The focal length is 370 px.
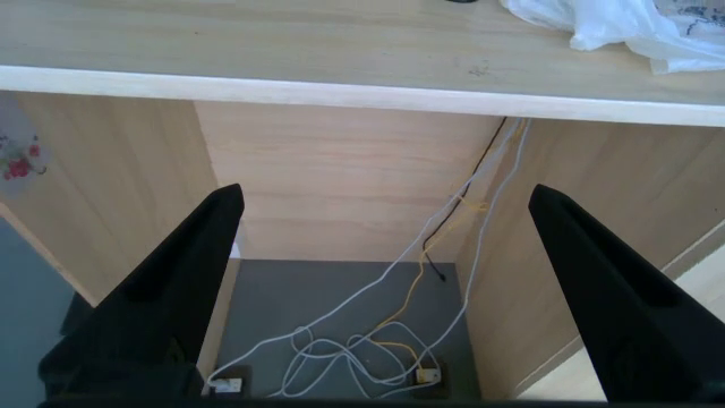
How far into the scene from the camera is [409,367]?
107.0 centimetres

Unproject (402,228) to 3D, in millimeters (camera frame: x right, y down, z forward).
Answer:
(131, 44, 1143)

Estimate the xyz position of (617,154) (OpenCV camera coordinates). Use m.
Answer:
(0.395, -0.091, 0.568)

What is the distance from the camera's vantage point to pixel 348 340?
1099mm

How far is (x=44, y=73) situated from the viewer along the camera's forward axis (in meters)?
0.240

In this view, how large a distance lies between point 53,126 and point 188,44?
10.85 inches

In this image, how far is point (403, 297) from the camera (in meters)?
1.186

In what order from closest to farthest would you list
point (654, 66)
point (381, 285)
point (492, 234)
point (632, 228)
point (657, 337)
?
point (657, 337), point (654, 66), point (632, 228), point (492, 234), point (381, 285)

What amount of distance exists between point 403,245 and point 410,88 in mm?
975

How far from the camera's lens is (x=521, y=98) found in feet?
0.853

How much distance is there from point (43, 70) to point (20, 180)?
23.2cm

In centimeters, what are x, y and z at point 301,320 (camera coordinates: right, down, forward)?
(-17.2, 31.7, 112.4)

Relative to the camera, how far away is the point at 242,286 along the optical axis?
1170 mm

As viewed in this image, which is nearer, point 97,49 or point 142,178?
point 97,49

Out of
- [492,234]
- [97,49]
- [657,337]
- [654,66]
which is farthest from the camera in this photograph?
[492,234]

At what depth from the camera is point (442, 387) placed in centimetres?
104.7

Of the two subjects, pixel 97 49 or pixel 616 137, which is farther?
pixel 616 137

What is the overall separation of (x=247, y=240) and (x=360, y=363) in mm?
500

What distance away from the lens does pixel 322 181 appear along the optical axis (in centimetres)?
98.9

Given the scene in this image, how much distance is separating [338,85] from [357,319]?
0.972 meters

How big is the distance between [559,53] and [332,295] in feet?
3.205

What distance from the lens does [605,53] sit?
12.47 inches

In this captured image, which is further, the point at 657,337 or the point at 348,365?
the point at 348,365
